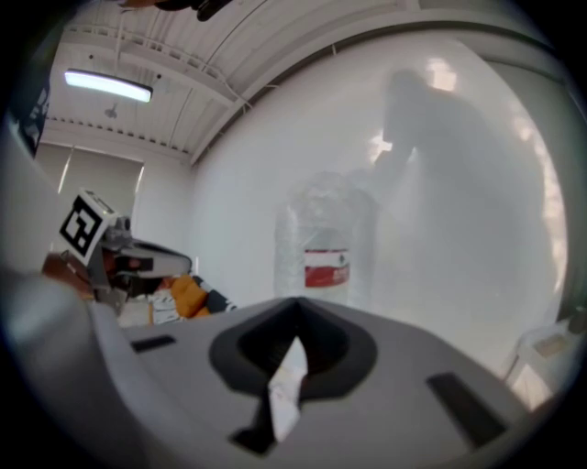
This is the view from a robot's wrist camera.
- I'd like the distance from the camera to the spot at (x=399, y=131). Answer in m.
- 0.43 metres.
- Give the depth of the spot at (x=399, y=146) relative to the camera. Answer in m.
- Maybe 0.43 metres.
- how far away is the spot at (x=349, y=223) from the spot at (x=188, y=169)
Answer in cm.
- 331 centimetres
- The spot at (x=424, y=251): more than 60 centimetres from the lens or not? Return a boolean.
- false
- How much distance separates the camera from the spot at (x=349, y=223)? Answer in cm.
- Close to 43 centimetres.
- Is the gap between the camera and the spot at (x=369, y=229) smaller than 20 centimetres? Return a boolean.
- false
